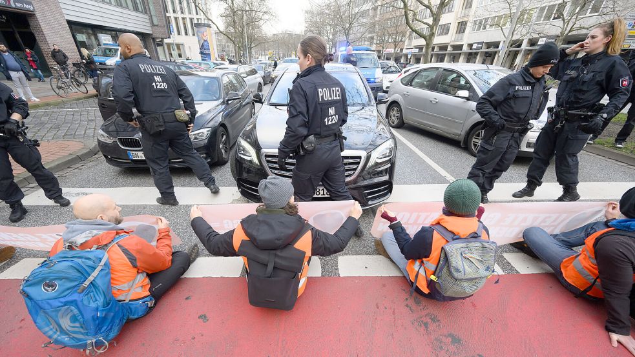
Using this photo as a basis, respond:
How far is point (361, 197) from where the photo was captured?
2883 mm

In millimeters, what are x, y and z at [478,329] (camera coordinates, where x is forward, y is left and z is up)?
(1918, -1205, -1128)

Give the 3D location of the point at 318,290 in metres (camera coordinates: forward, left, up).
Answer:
(2.22, -0.01, -0.97)

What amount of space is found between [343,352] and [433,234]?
39.7 inches

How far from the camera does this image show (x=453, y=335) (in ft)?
6.15

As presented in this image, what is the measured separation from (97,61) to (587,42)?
20.4m

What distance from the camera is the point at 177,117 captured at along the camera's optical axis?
3.12 m

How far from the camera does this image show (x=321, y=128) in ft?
7.54

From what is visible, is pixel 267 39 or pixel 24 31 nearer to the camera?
pixel 24 31

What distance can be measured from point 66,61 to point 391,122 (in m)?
15.7

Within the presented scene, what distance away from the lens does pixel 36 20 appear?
12.5 metres

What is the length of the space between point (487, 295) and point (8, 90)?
539 cm

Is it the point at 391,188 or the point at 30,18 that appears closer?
the point at 391,188

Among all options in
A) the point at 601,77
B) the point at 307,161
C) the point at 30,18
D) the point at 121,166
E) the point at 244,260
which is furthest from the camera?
the point at 30,18

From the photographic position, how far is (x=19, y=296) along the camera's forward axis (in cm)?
214

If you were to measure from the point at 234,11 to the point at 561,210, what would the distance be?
116ft

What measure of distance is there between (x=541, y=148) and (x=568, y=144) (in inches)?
12.9

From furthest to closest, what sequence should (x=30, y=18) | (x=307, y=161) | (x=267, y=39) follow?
(x=267, y=39) > (x=30, y=18) > (x=307, y=161)

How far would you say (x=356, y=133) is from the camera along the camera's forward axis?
315 centimetres

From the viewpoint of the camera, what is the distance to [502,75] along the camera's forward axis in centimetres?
537

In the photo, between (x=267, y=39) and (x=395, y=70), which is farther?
(x=267, y=39)

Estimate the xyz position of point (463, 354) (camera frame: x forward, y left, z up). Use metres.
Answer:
(1.75, -1.00, -1.20)

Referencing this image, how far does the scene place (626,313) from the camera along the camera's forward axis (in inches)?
68.9
